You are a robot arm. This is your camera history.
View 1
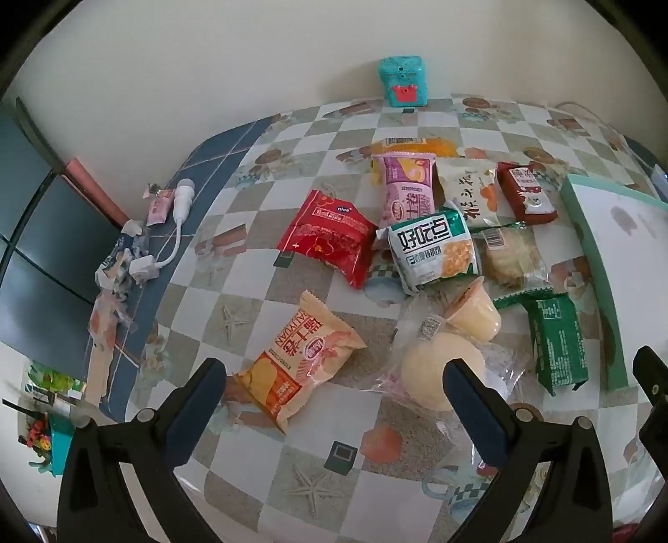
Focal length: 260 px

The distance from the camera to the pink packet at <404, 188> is 8.3 inches.
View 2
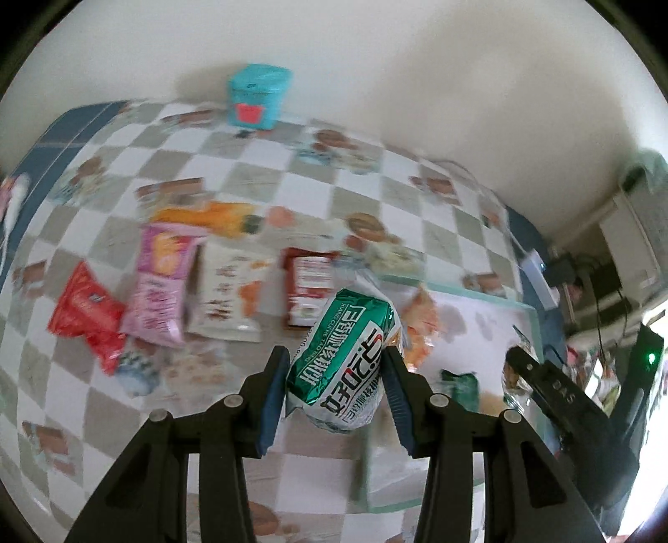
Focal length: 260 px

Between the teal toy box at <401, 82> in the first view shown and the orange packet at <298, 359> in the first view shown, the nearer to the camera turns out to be the orange packet.
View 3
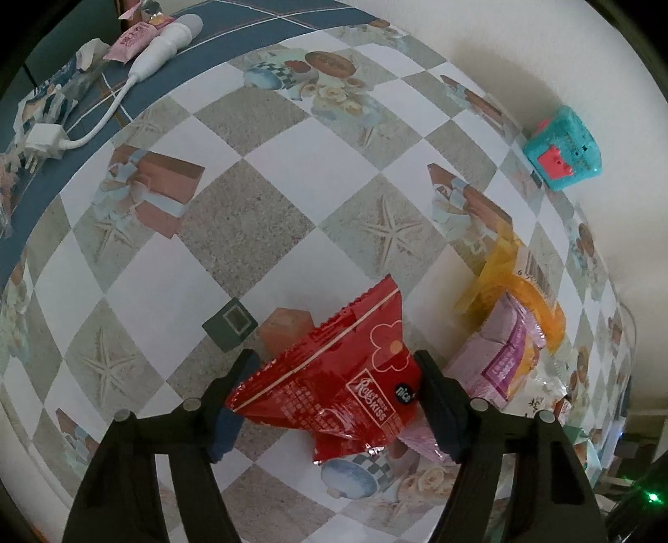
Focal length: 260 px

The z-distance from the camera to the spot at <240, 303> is 5.0 inches.
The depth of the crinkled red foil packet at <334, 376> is 3.2 inches.
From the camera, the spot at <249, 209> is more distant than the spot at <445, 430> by 2.7 inches.
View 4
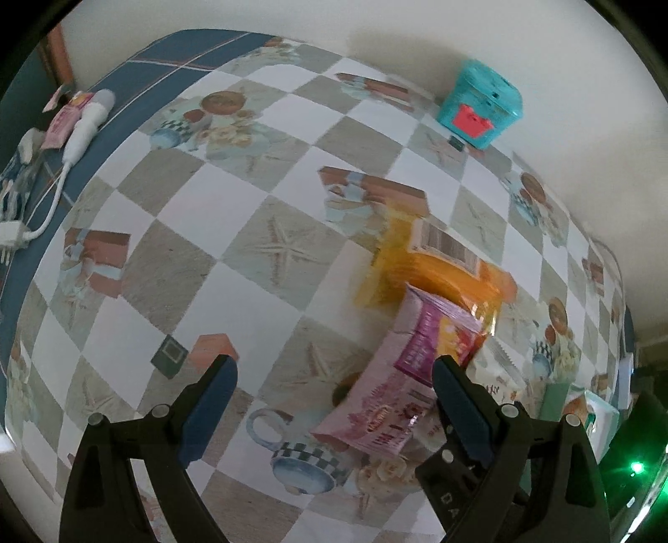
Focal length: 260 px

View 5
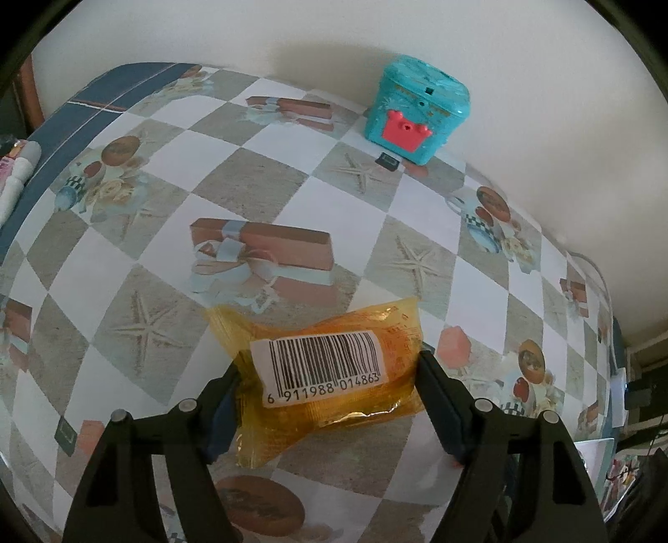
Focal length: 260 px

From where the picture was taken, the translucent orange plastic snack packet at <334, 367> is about 3.6 inches away.
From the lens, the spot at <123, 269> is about 4.8 inches away.
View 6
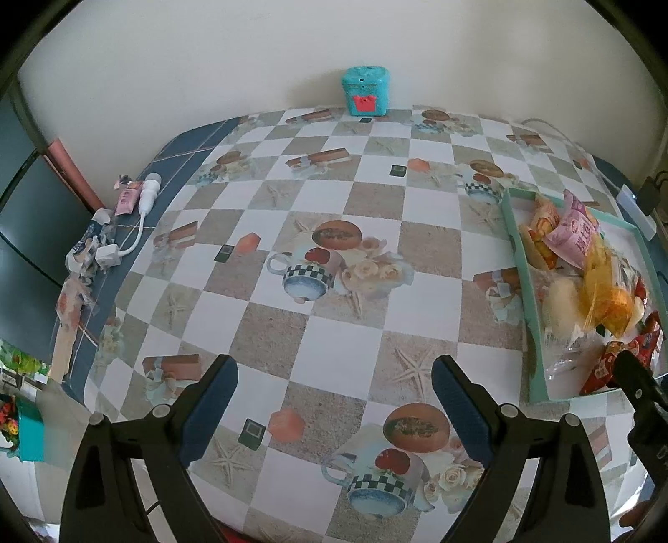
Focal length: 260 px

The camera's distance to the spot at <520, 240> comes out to 7.6 inches.
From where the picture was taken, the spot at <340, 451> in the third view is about 3.8 inches away.
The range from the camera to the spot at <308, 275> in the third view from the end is 6.5 inches.
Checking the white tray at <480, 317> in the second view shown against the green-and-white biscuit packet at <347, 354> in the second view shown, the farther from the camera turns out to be the white tray.
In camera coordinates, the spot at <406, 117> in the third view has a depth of 6.9 inches.
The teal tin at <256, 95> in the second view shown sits 10.3 inches from the camera.
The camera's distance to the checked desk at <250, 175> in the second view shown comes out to 11.2 inches.
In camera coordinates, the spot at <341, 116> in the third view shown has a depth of 6.3 inches.
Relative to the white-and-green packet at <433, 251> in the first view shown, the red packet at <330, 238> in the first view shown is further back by 1.2 inches.
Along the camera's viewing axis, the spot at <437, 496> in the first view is 4.9 inches out.
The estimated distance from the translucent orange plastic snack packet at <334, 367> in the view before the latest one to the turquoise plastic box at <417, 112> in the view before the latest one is 8.0 inches.
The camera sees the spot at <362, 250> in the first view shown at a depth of 8.5 inches.
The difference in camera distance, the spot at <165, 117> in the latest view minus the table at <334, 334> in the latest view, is 11.9 inches.
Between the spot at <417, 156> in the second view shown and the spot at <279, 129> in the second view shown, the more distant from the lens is the spot at <417, 156> in the second view shown.
